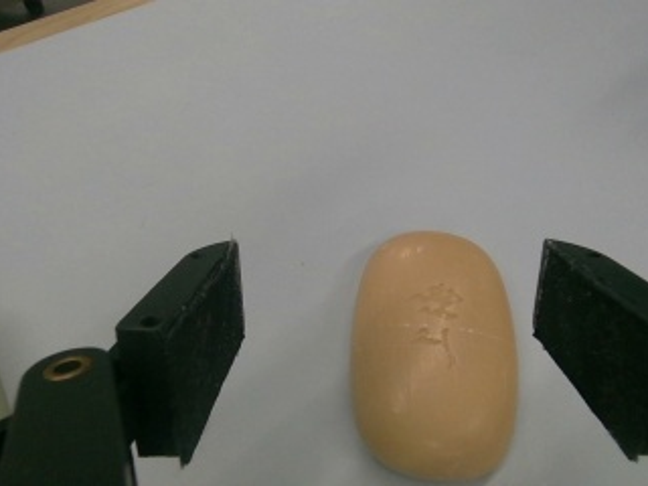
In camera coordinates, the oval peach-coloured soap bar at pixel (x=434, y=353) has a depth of 14 centimeters.
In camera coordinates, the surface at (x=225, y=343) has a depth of 9 centimeters.
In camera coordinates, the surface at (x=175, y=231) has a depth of 21 centimeters.
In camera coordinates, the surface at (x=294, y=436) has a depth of 15 centimeters.
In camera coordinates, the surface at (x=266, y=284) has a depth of 19 centimeters.
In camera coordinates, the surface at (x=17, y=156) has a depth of 24 centimeters.
